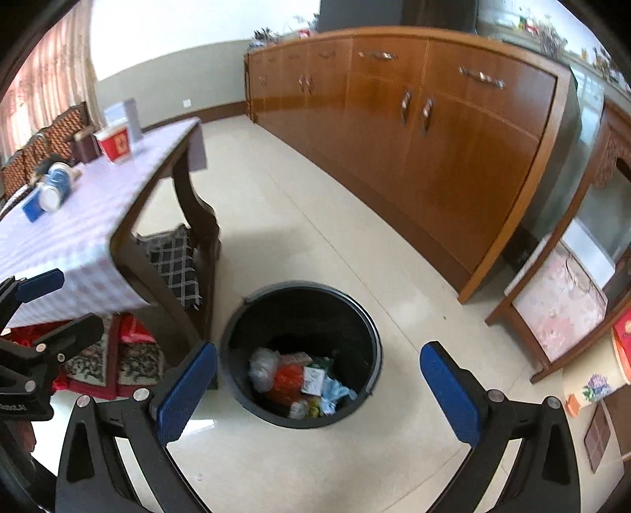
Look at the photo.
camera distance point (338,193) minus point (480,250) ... 49.6 centimeters
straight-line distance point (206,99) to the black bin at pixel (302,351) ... 273.4 centimeters
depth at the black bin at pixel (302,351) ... 53.5 centimeters
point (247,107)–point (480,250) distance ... 266.4 centimeters
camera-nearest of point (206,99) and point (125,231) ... point (125,231)
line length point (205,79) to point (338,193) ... 220.3 centimeters
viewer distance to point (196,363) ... 8.4 centimeters
